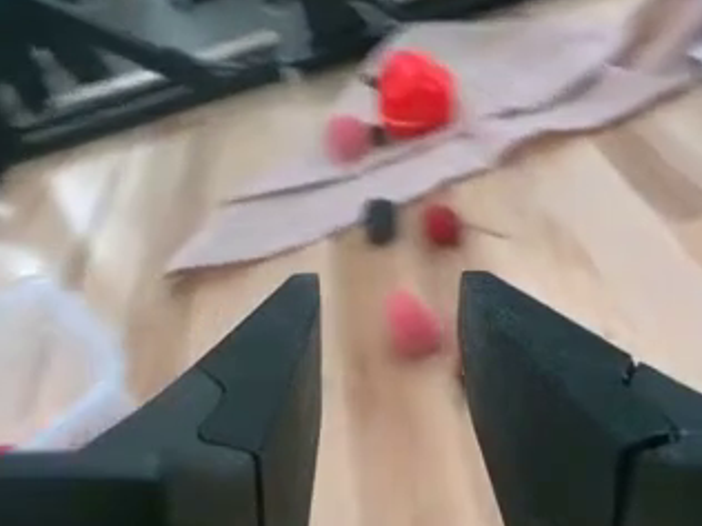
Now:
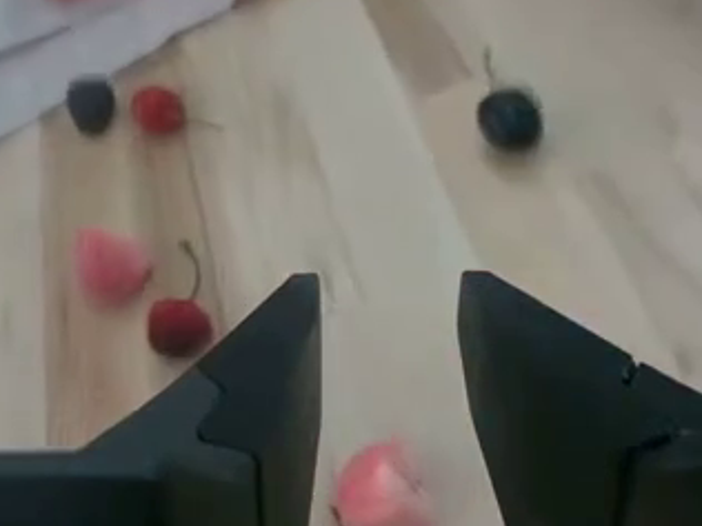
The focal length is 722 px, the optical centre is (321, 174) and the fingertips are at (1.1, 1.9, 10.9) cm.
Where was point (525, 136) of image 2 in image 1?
out of view
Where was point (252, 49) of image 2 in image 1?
[518, 193]
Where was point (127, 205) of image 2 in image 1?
[415, 293]
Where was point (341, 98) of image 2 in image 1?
[604, 224]
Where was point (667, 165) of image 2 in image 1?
out of view
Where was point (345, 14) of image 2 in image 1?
[597, 171]
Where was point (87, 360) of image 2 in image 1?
[388, 401]
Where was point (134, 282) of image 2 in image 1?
[430, 341]
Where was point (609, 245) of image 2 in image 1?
out of view
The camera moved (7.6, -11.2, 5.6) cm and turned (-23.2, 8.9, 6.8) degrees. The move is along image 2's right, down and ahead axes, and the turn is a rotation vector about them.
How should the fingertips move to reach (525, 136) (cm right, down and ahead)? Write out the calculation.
In image 1: out of view, so can't triangulate
Depth ≈ 27.3 cm
Right of the camera = (x - centre x) * depth / focal length = (525 - 321) * 27.3 / 722 = 7.7 cm
Down from the camera = (y - centre y) * depth / focal length = (136 - 174) * 27.3 / 722 = -1.4 cm
Offset = (right, down, depth) - fingertips = (7.7, -1.4, 27.3) - (1.1, 1.9, 10.9) = (6.6, -3.3, 16.4) cm
Between the fingers? no
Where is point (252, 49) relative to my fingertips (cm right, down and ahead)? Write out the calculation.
In image 1: (518, 193)
Lens distortion: small
Without the rotation = (518, 193) rotated by (23.2, -8.9, -6.8) degrees = (394, -128)
Shift in y = -128 - 49 = -177 px
Pixels from centre = -128 - 174 = -302 px
Depth = (focal length * move down - pixels from centre * move ahead) / shift = (722 * (-11.2) - (-302) * 5.6) / (-177) = (-8086.4 - (-1691.2)) / (-177) = -6395.2 / (-177) = 36.1 cm
Right of the camera = (x - centre x) * depth / focal length = (252 - 321) * 36.1 / 722 = -3.5 cm
Down from the camera = (y - centre y) * depth / focal length = (49 - 174) * 36.1 / 722 = -6.2 cm
Offset = (right, down, depth) - fingertips = (-3.5, -6.2, 36.1) - (1.1, 1.9, 10.9) = (-4.6, -8.1, 25.2) cm
Between the fingers? no
